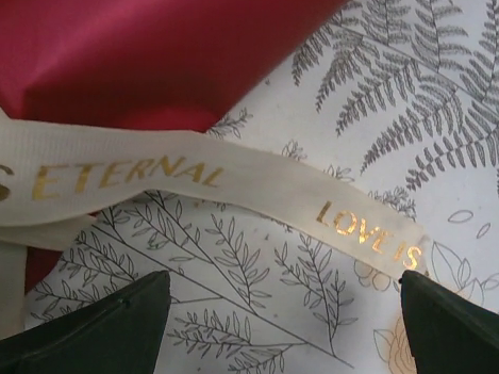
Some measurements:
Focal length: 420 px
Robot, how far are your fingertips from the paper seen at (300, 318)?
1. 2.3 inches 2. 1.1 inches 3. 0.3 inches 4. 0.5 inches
2.
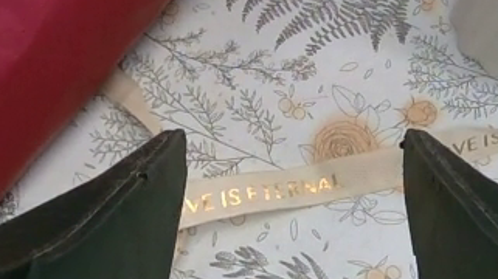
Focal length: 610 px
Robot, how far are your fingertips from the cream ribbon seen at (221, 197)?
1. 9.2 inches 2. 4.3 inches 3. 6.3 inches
1.
